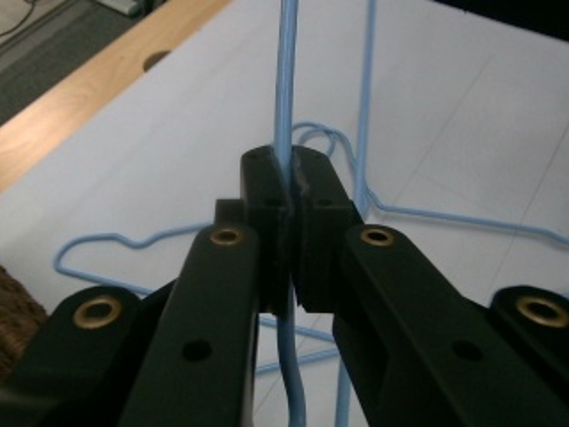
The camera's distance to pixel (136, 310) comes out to 62 mm.
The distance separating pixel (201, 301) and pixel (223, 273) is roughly 9 mm.
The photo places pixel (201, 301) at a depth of 63 mm.
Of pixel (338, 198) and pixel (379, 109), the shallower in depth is pixel (338, 198).
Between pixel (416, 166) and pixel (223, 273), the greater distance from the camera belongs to pixel (416, 166).
